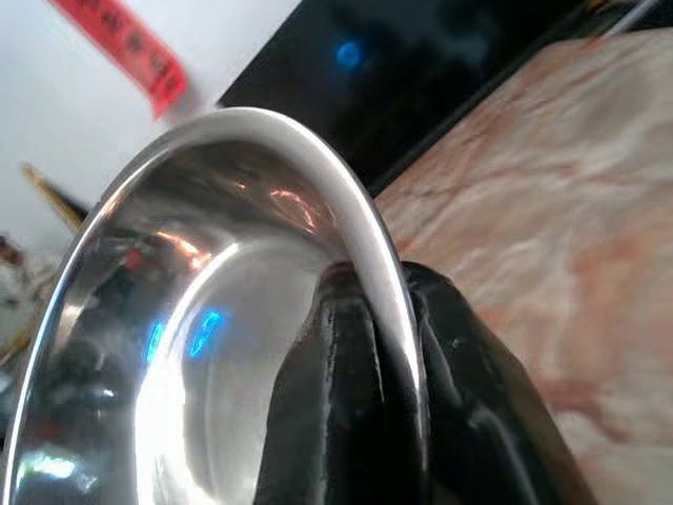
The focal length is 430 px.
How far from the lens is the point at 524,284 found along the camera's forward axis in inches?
14.44

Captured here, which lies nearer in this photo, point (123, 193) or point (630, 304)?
point (123, 193)

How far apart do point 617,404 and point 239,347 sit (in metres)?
0.216

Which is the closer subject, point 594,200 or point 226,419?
point 226,419

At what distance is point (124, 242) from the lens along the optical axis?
0.157m

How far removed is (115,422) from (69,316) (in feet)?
0.145

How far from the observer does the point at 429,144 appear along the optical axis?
3.476ft

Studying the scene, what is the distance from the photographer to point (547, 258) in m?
0.369

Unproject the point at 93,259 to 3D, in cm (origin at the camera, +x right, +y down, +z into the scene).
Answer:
(-9.1, 0.4, 15.8)

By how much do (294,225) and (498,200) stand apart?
1.451 ft

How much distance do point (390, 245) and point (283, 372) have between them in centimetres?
2.8

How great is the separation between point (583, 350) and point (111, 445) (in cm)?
27.3

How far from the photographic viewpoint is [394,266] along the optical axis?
72 mm

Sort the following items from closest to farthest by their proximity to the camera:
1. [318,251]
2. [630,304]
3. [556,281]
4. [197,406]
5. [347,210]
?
[347,210] → [318,251] → [197,406] → [630,304] → [556,281]

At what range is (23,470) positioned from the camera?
0.147 m

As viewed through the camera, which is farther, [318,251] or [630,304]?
[630,304]

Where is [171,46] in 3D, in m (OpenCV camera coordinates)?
(-0.418, -0.515, 1.069)

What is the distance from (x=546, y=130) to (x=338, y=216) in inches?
22.54

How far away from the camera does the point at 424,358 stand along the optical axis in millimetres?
65

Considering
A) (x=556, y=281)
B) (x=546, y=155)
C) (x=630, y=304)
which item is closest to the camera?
(x=630, y=304)

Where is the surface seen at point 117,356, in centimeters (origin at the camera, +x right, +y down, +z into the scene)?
(-8.6, 4.2, 16.5)

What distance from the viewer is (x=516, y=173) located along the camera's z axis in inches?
20.97

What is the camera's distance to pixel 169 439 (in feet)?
0.513
